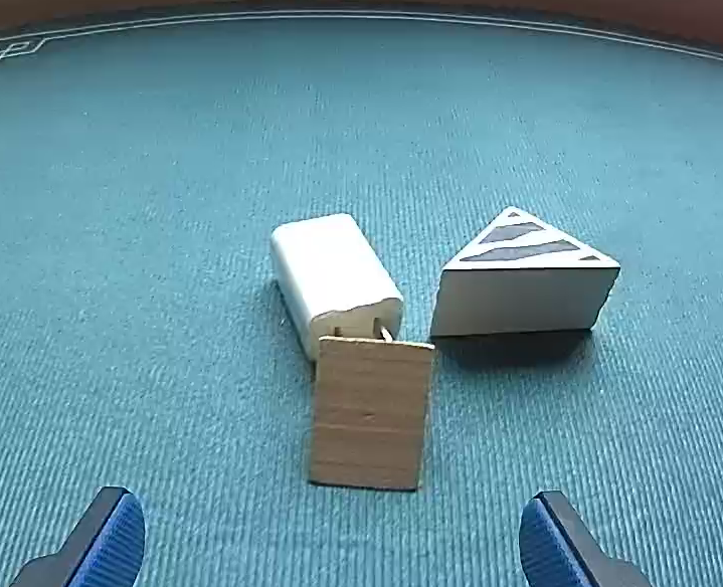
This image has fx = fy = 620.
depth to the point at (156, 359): 0.18 meters
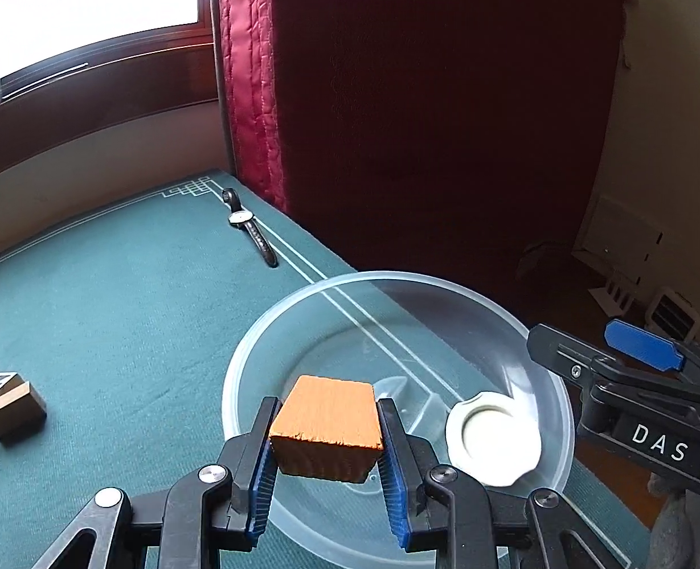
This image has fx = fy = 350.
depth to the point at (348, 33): 0.34 meters
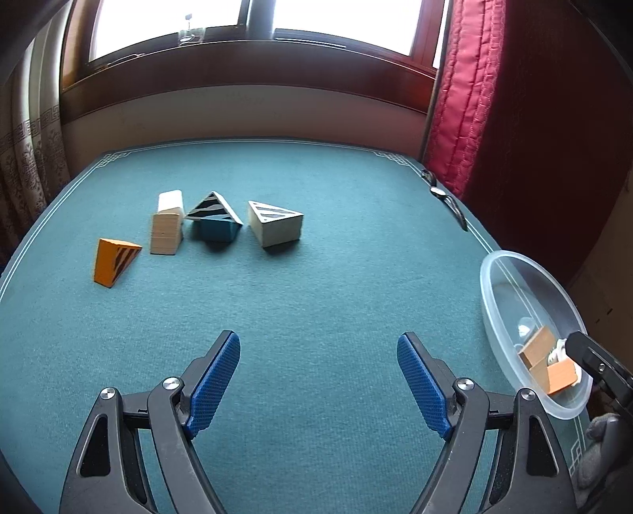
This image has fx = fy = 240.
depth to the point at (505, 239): 0.46 meters
